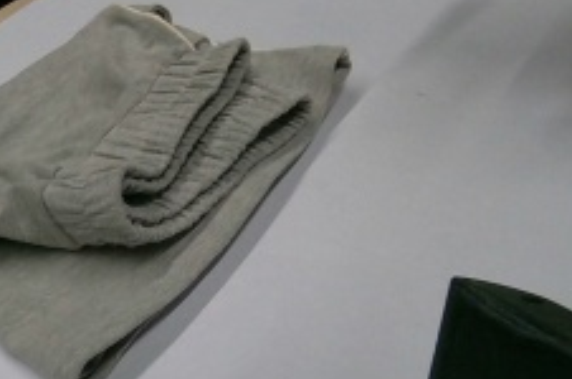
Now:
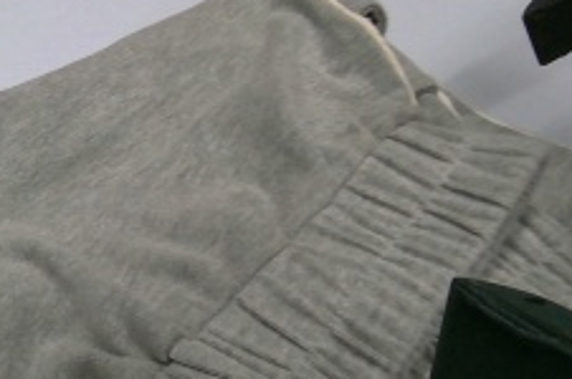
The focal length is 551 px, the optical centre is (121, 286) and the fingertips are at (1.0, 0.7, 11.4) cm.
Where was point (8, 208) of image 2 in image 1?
out of view
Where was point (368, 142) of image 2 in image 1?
[160, 70]
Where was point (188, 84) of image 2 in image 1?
[66, 79]
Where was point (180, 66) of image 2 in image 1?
[60, 72]
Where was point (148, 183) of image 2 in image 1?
[49, 131]
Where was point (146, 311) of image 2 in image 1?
[43, 165]
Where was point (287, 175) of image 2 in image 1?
[117, 97]
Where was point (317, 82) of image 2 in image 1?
[136, 54]
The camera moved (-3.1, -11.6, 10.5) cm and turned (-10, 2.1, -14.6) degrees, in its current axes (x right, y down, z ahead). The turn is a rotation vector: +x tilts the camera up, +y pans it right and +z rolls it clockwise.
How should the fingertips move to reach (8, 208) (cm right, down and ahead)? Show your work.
In image 1: out of view, so can't triangulate
Estimated depth ≈ 18.3 cm
Right of the camera = (x - centre x) × depth / focal length = (8 - 121) × 18.3 / 551 = -3.8 cm
Down from the camera = (y - centre y) × depth / focal length = (208 - 286) × 18.3 / 551 = -2.6 cm
From the fingertips = (right, down, depth) - fingertips = (-3.8, -2.6, 18.3) - (1.0, 0.7, 11.4) = (-4.8, -3.3, 6.9) cm
Between the fingers? no
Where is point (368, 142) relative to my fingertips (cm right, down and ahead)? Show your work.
In image 1: (160, 70)
Lens distortion: small
With the camera's turn undone = (160, 70) rotated by (10, -2.1, 14.6) degrees = (213, -32)
Disparity in y = -32 - 142 = -174 px
Pixels from centre = -32 - 286 = -318 px
Depth = (focal length × move down - pixels from centre × move ahead) / disparity = (551 × (-11.6) - (-318) × 10.5) / (-174) = (-6391.6 - (-3339)) / (-174) = -3052.6 / (-174) = 17.5 cm
Right of the camera = (x - centre x) × depth / focal length = (368 - 121) × 17.5 / 551 = 7.8 cm
Down from the camera = (y - centre y) × depth / focal length = (142 - 286) × 17.5 / 551 = -4.6 cm
From the fingertips = (right, down, depth) - fingertips = (7.8, -4.6, 17.5) - (1.0, 0.7, 11.4) = (6.8, -5.3, 6.1) cm
Between the fingers? no
